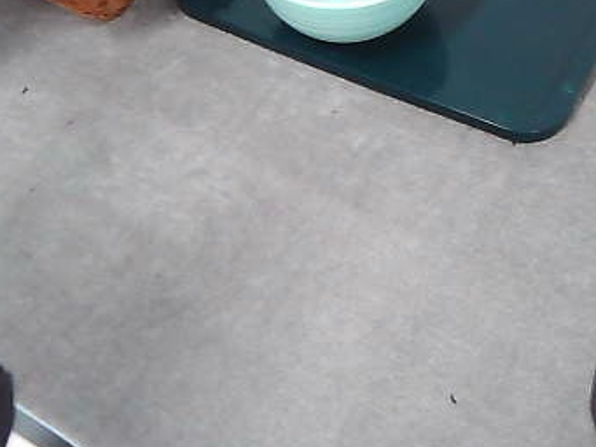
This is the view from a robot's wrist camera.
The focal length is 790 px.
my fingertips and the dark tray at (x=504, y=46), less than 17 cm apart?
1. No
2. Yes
1. No
